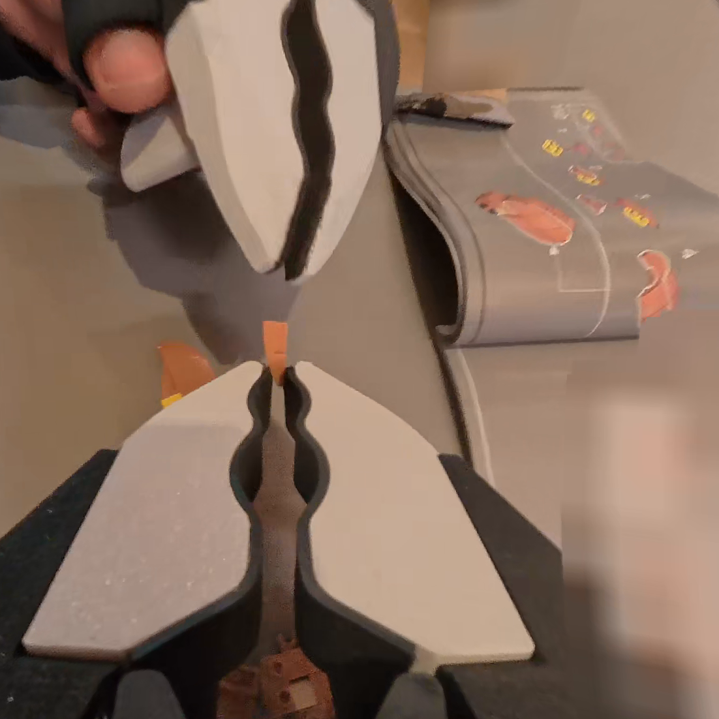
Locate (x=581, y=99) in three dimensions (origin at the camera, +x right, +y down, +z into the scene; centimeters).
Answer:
(11.9, -14.2, 33.1)

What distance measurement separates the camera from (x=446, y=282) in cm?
25.3

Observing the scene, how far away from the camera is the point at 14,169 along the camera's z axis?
23.0cm

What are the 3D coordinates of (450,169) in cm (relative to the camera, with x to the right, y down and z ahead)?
(3.9, -8.7, 26.5)

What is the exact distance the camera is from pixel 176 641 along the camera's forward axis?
5.9cm

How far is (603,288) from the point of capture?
223 millimetres

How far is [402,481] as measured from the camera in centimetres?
9.0

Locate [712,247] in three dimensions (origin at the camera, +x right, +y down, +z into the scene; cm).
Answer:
(13.7, -4.2, 23.9)

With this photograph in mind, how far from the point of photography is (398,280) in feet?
0.81

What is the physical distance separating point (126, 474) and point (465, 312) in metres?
0.15

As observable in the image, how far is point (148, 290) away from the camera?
0.712 feet

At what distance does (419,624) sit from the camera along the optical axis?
66 mm

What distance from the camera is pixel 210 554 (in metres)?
0.07
